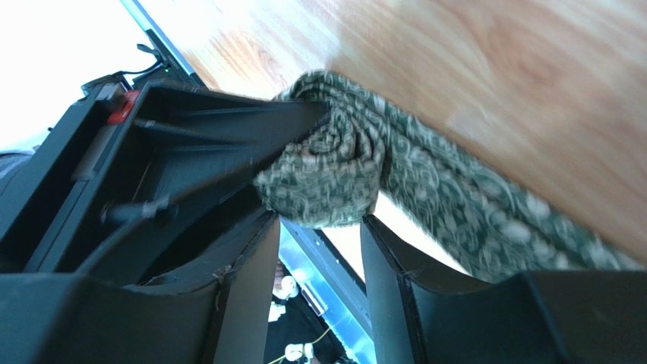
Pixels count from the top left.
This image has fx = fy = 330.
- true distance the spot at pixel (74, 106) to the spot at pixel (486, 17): 152 mm
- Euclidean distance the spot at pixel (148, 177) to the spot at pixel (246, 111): 50 mm
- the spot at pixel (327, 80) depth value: 144 mm
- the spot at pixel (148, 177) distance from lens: 134 mm
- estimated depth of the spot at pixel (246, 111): 148 mm
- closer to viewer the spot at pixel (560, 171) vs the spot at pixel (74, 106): the spot at pixel (560, 171)
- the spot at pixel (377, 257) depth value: 92 mm
